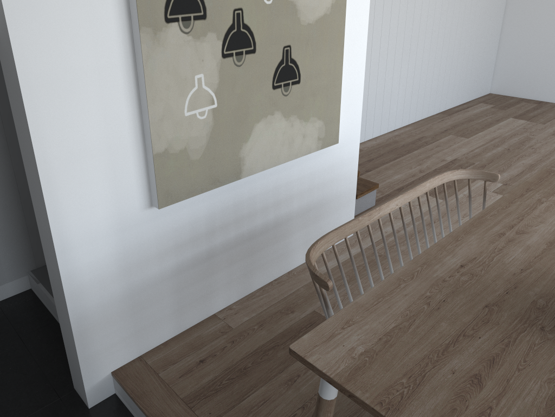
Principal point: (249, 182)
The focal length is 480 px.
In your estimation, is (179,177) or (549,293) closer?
(549,293)

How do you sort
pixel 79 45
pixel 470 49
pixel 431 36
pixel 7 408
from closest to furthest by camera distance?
pixel 79 45 → pixel 7 408 → pixel 431 36 → pixel 470 49

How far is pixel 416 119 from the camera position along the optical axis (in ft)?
20.0

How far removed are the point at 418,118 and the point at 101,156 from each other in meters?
5.03

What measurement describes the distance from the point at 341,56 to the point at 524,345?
1.82 meters

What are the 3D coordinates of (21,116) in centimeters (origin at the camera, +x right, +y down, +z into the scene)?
(-86, -25, 179)

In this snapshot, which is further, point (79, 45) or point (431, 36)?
point (431, 36)

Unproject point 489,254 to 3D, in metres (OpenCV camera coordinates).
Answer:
(0.93, 0.28, 1.87)

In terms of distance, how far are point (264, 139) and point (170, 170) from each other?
1.92 feet

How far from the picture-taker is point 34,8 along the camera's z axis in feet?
5.45

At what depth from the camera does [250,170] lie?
252cm

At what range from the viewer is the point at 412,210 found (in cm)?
230

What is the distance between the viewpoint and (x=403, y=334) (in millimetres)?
1472

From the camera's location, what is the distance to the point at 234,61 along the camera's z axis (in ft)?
7.35

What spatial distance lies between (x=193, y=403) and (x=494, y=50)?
6.88 meters

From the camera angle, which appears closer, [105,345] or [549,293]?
[549,293]

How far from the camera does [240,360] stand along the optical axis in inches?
94.7

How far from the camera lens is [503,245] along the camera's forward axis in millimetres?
1924

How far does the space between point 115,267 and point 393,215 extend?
236 cm

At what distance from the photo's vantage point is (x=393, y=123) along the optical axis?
5756mm

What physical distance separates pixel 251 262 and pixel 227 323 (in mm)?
377

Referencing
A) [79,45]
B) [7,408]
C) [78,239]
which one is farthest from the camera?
[7,408]

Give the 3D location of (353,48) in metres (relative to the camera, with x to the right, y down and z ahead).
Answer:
(0.63, -0.81, 2.90)
